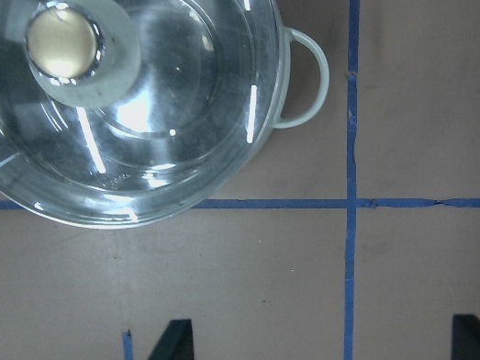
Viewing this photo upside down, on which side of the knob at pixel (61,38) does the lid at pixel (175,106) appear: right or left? left
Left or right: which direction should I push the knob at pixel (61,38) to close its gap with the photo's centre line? right
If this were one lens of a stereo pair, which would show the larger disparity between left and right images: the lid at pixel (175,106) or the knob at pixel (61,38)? the knob
